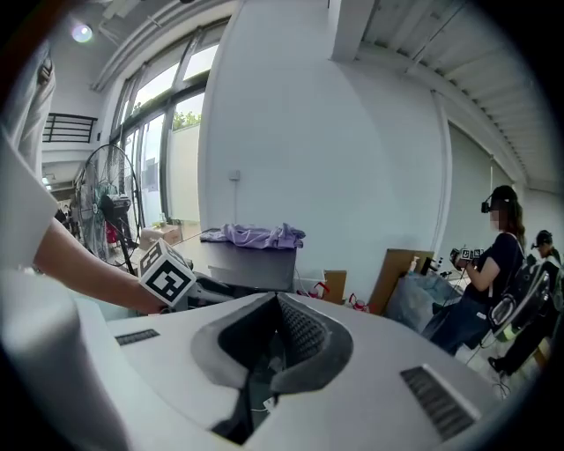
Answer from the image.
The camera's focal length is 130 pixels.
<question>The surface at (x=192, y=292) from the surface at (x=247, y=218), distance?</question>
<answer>90.9 cm.</answer>
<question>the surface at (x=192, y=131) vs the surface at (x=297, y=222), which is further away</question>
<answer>The surface at (x=192, y=131).</answer>
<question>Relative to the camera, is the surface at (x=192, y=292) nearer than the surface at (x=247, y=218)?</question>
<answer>Yes.</answer>
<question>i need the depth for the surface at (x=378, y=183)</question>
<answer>86.1 cm.</answer>
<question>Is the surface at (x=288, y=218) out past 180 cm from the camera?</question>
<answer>No.</answer>
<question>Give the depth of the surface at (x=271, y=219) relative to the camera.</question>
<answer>105.4 cm.</answer>
